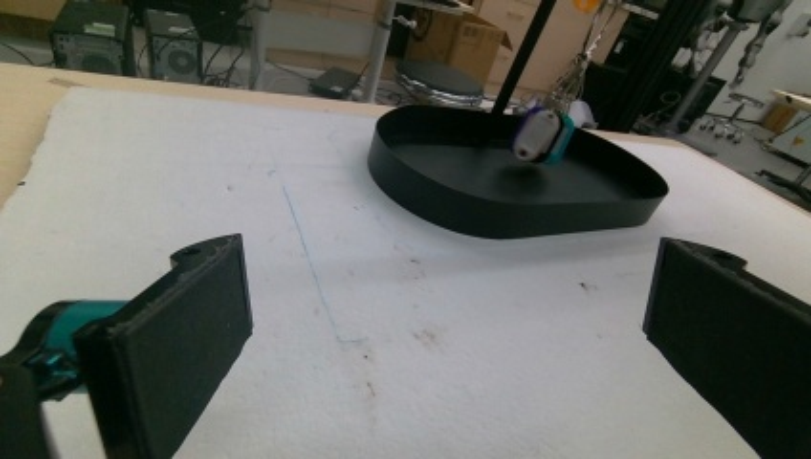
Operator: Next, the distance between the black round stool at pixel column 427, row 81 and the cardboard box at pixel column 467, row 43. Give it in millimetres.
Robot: The distance is about 1129 mm.
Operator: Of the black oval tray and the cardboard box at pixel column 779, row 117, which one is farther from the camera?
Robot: The cardboard box, I'd say.
